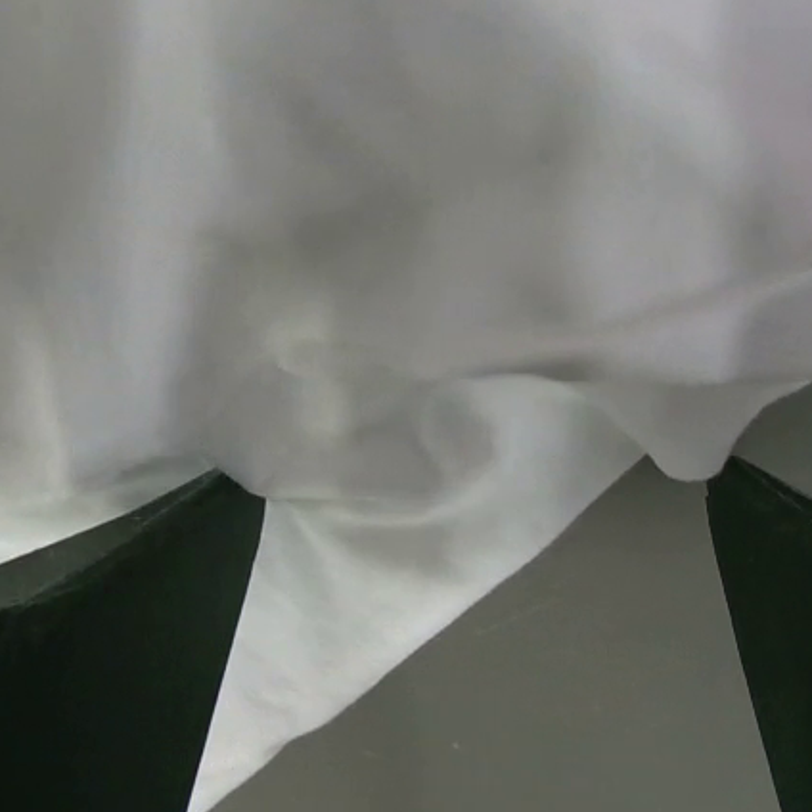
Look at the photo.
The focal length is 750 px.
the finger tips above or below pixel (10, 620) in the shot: above
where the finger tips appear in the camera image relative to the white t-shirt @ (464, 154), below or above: below
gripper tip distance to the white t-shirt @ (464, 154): 7 cm
